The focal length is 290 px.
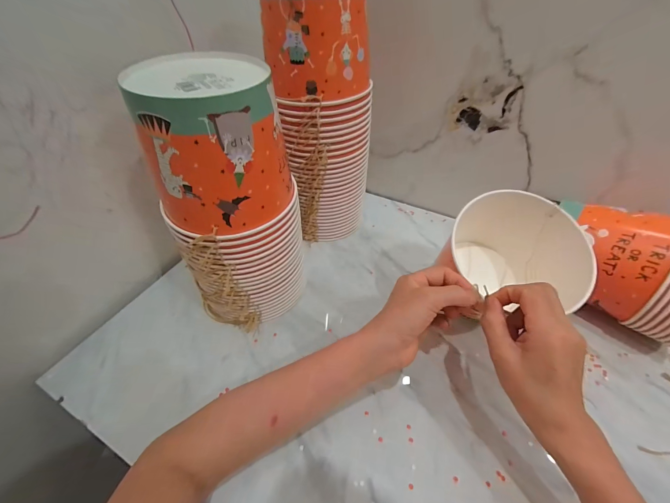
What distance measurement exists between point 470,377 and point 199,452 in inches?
12.92

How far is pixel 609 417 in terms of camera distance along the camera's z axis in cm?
35.1

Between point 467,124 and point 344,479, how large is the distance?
1.779ft

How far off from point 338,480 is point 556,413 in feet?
0.73

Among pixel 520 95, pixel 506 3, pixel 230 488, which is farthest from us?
pixel 520 95

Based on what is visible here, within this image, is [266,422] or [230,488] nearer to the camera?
[266,422]

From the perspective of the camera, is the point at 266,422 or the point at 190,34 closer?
the point at 266,422

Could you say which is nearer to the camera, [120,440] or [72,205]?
[120,440]

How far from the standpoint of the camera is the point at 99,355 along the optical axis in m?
0.39

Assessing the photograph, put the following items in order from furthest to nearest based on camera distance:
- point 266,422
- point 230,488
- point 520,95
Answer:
point 520,95 → point 230,488 → point 266,422

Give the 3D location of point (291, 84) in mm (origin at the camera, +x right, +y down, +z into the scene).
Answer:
(-58, -220, 381)

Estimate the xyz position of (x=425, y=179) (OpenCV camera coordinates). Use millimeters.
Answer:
(186, -148, 590)

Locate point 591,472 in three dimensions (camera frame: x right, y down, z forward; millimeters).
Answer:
(199, 171, 223)

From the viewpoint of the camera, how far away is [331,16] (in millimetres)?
334

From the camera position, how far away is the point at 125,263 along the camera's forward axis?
1.721ft

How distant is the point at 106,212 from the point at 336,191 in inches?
13.31

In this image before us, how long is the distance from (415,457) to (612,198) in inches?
19.19

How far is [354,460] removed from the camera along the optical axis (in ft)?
1.05

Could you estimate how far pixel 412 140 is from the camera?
560mm

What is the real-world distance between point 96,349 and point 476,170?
677 mm

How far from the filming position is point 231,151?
0.848 feet

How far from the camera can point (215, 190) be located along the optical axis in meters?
0.28

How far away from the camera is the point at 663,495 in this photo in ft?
0.98
